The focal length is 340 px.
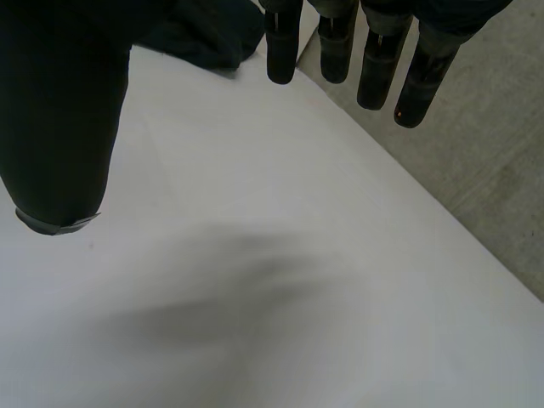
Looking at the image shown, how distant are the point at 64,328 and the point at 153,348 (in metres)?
0.04

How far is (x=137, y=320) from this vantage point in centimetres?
17.3

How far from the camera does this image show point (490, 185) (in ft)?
1.90

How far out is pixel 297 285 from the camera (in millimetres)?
255

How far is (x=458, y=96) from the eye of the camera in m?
0.62

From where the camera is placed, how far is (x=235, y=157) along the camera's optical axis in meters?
0.35

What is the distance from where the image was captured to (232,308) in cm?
21.0

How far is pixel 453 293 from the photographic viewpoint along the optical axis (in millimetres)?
373

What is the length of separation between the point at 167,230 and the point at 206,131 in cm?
16.7

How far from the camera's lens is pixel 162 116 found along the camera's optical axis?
34.5 centimetres

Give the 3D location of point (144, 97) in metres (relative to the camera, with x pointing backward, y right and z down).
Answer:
(-0.354, -0.133, -0.110)

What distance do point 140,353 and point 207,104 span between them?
32.9 centimetres

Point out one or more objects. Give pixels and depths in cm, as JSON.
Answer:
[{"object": "dark garment", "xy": [205, 35], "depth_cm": 50.8}]

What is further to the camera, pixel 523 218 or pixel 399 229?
pixel 523 218

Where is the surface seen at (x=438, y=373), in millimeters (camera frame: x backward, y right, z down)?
(-260, 133, 135)

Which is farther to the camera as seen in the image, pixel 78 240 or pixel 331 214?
pixel 331 214

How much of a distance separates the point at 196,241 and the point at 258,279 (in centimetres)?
5.1

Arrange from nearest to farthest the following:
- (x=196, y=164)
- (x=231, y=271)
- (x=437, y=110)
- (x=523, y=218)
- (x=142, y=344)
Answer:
(x=142, y=344) < (x=231, y=271) < (x=196, y=164) < (x=523, y=218) < (x=437, y=110)
